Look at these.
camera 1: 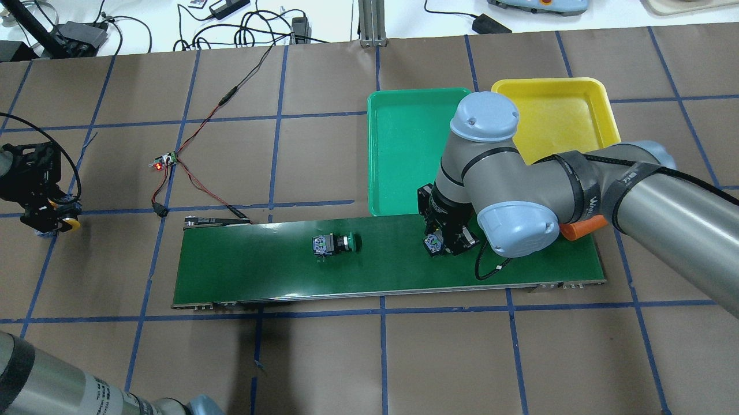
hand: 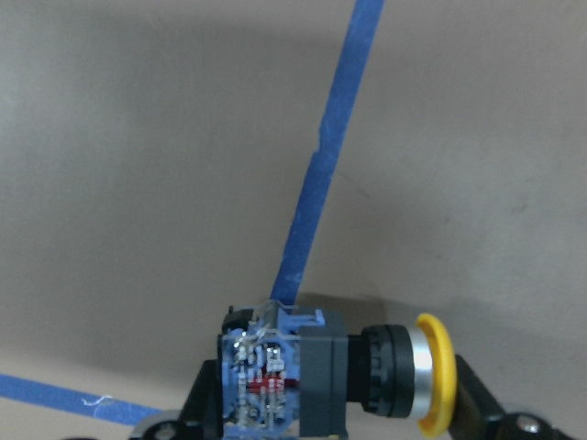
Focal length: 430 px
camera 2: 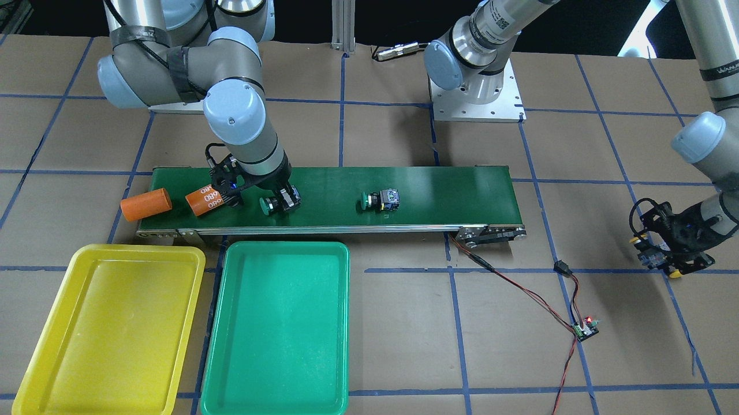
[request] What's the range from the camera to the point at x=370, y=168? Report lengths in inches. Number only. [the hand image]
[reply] 6.5
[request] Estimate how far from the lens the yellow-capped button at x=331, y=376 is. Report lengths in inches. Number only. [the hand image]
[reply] 5.2
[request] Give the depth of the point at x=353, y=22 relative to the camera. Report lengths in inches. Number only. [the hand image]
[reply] 6.2
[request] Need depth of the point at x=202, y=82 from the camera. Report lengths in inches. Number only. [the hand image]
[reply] 6.1
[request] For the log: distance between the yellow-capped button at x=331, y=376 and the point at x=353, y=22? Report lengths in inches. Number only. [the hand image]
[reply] 4.9
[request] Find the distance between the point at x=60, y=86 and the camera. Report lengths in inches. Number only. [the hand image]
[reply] 6.0
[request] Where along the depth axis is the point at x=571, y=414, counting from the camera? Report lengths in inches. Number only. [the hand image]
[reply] 7.4
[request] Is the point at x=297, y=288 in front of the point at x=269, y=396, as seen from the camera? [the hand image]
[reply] Nope
